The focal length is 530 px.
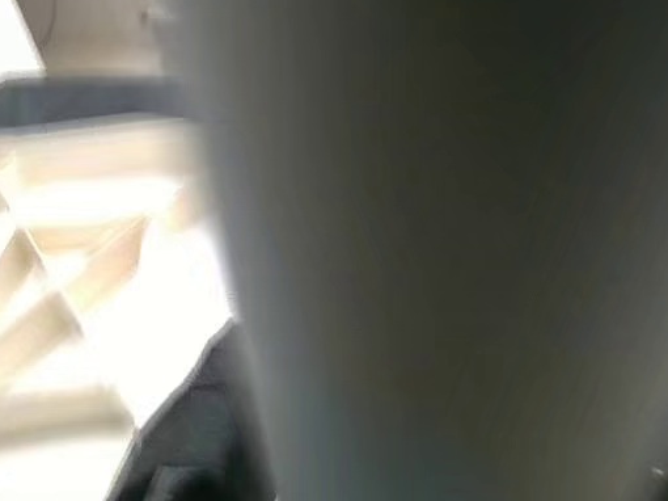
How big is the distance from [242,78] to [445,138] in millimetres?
18

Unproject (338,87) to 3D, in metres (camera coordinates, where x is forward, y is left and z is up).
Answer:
(0.042, 0.000, 0.013)

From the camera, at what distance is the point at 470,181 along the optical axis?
0.146 feet

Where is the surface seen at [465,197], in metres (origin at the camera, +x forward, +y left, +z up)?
(0.045, -0.011, 0.005)

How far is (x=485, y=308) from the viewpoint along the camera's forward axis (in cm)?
5.1

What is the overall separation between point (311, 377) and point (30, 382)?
0.299m

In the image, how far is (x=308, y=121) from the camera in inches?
1.77

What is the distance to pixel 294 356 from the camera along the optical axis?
61 mm

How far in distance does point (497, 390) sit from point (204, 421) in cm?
3.6

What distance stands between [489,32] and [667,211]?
0.024 m

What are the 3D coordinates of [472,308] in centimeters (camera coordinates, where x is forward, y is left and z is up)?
(5.1, -1.3, -0.6)

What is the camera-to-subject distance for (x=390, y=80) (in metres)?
0.041

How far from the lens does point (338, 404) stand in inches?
2.43

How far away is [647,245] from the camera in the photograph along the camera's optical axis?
0.159 feet

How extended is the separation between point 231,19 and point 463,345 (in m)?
0.037

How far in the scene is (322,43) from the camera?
1.61 inches

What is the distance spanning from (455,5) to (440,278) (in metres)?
0.024

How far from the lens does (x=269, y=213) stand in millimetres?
53
